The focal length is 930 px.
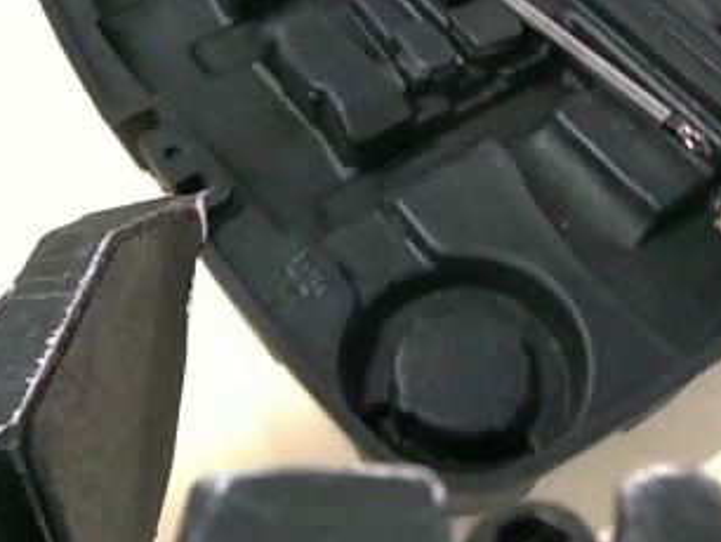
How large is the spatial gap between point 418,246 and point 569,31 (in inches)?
3.55

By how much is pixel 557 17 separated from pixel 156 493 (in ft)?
0.74

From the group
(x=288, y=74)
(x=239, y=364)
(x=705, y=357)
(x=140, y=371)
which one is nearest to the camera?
(x=140, y=371)

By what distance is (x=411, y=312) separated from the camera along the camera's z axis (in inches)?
8.98

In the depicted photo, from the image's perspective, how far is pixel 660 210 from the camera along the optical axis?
0.775 feet

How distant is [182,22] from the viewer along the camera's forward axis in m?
0.30

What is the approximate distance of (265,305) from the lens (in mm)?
224

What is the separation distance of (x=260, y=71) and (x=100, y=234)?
8.43 inches

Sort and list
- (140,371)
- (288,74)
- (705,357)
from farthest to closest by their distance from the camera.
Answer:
(288,74), (705,357), (140,371)

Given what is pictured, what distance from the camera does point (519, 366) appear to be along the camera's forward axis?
215mm

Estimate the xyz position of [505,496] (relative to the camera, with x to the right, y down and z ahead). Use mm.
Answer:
(30, 46, 195)

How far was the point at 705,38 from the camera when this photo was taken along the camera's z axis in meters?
0.26

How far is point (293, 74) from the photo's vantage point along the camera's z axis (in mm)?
268

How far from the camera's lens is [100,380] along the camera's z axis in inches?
2.80

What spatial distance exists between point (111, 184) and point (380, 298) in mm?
91

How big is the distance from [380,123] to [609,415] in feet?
0.35

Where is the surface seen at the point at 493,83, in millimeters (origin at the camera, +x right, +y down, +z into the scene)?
(40, -56, 272)

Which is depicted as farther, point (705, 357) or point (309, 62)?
point (309, 62)

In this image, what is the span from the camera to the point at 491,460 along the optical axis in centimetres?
20.5

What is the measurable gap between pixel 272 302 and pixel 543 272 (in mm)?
66

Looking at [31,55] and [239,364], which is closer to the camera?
[239,364]

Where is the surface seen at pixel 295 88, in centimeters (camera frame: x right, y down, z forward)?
(-1.9, -5.4, 27.2)

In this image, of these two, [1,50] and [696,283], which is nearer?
[696,283]
